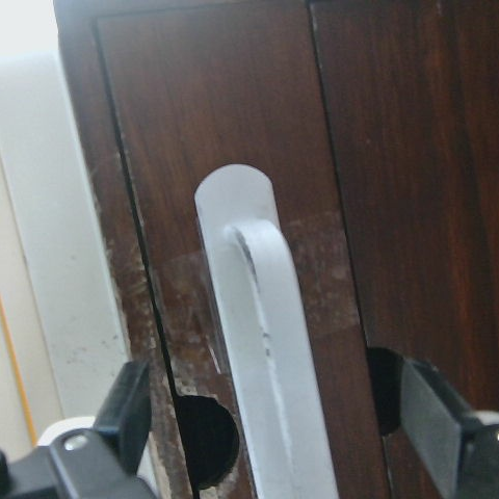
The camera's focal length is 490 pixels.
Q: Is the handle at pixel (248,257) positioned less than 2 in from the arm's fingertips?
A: yes
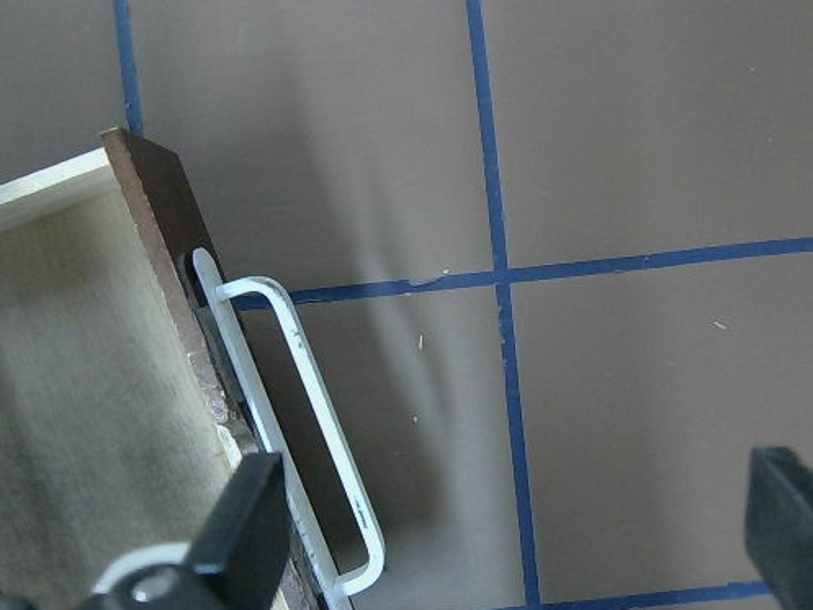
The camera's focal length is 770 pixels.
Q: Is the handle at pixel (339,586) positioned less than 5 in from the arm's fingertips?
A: no
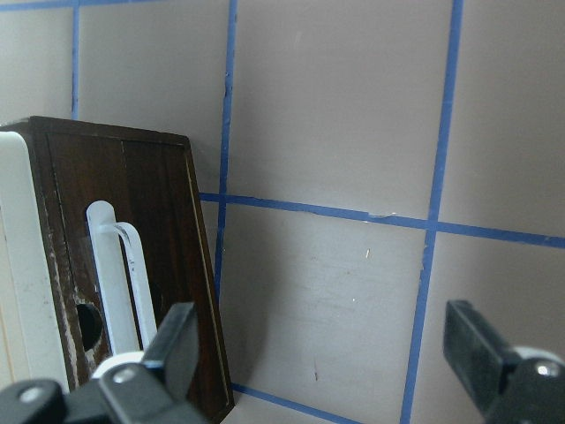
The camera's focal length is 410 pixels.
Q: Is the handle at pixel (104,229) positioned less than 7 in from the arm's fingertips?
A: no
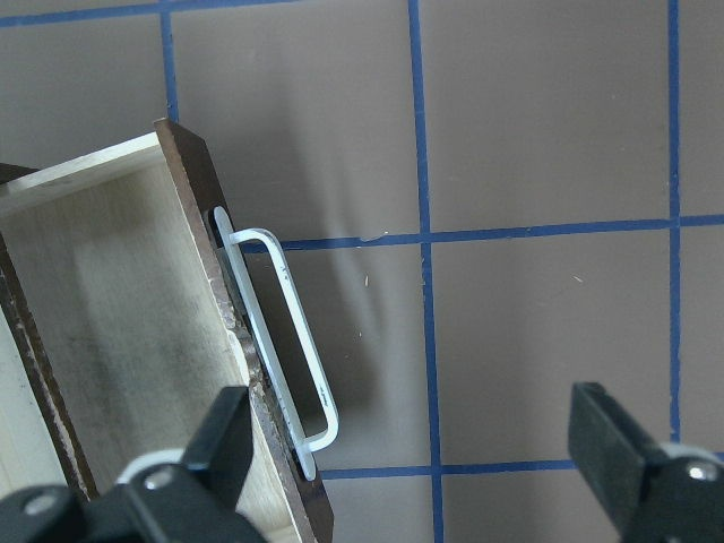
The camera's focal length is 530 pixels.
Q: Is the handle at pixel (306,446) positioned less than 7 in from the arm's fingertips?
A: no
